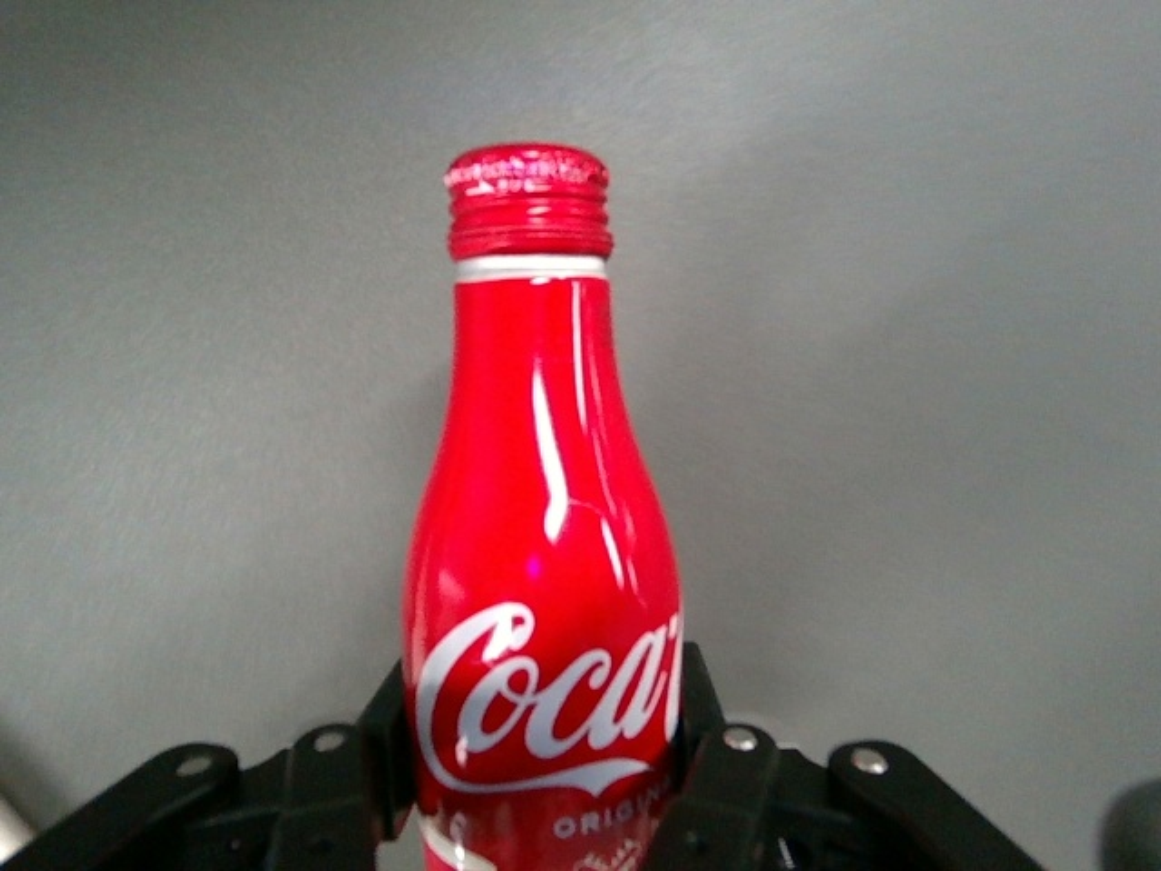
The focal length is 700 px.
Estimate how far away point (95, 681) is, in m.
0.216
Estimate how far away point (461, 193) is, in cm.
11.1
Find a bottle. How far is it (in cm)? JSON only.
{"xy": [541, 594], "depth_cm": 10.3}
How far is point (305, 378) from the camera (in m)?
0.215
